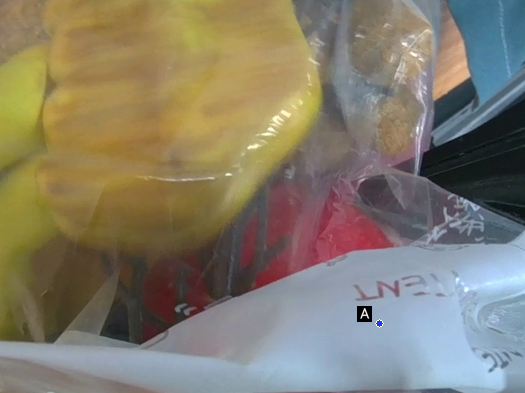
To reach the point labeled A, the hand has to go right.
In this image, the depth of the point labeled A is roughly 7.7 cm.
